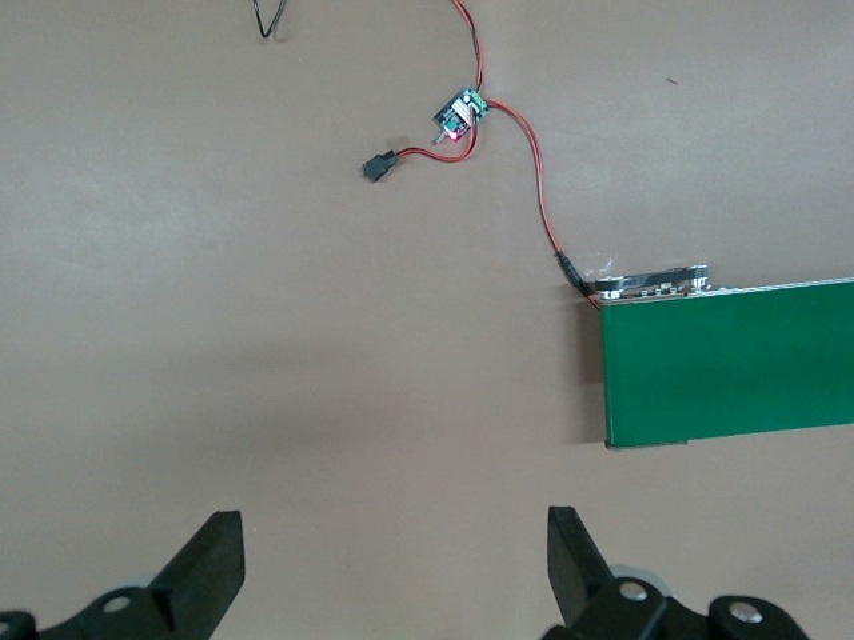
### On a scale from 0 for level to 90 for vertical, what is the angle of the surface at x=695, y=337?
2 deg

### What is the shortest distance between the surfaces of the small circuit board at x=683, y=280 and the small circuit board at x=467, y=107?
20 cm

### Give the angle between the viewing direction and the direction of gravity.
9 deg

